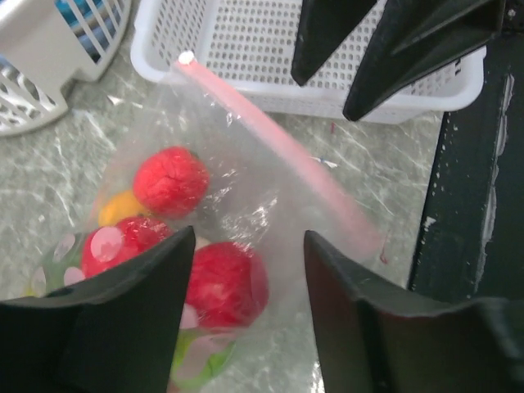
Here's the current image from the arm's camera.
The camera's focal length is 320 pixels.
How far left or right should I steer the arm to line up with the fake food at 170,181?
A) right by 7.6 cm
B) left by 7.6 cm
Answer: B
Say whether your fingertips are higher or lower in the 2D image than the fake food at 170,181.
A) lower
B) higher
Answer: A
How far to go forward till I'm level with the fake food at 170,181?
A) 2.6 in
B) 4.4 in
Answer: B
